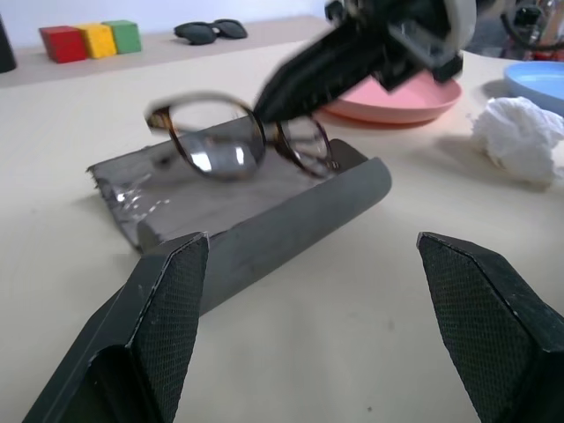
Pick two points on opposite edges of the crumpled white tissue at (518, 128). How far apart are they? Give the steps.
Physical span ≈ 6.7 cm
Opposite edges: (518, 98), (518, 179)
Apparent span = 179 - 98 = 81 px
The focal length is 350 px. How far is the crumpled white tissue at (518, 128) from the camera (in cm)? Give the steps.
Depth = focal length * physical span / apparent span = 350 * 6.7 / 81 = 29.0 cm
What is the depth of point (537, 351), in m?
0.056
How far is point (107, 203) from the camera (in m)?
0.214
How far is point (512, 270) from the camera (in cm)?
7.1
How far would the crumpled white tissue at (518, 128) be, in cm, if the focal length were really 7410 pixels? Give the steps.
Depth = focal length * physical span / apparent span = 7410 * 6.7 / 81 = 612.9 cm
